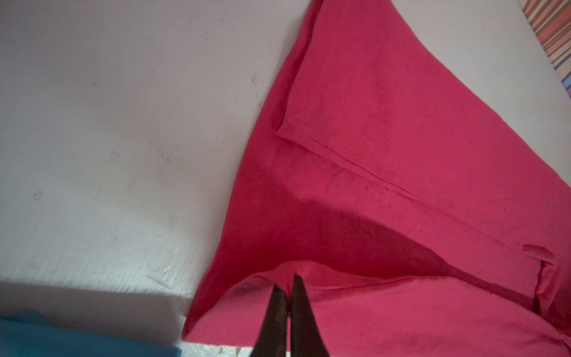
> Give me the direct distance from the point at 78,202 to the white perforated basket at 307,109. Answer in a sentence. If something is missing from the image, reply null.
null
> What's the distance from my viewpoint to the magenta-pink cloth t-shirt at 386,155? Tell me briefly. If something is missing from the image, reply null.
Depth: 0.162 m.
